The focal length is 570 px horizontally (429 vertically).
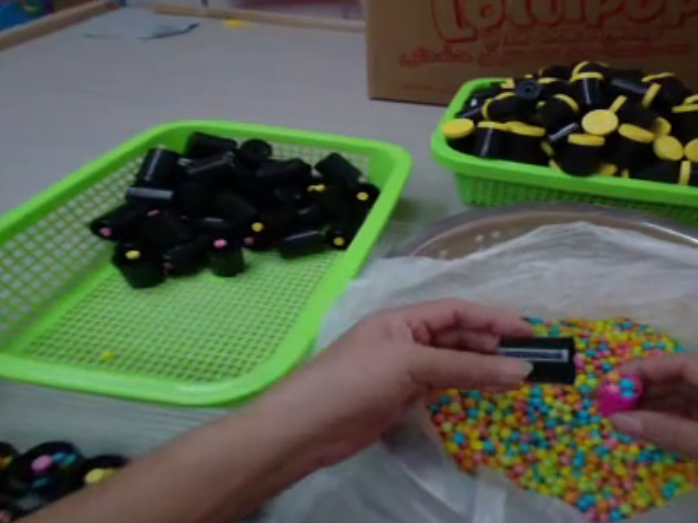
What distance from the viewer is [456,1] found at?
64.4cm

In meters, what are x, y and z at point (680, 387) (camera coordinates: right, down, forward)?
(0.176, 0.090, 0.290)

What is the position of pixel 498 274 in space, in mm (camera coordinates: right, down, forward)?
(100, 12, 374)

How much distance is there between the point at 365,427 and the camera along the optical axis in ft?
0.873

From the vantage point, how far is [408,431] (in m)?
0.319

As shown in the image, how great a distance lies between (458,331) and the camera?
1.020ft

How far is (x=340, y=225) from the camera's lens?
1.754 ft

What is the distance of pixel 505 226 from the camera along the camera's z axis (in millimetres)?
455

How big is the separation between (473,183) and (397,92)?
0.326 m

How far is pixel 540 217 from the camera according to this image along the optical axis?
461 mm

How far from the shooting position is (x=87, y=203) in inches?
20.92

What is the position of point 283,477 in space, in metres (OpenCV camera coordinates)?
(-0.023, 0.113, 0.260)

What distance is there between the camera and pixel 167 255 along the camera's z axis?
0.520 metres
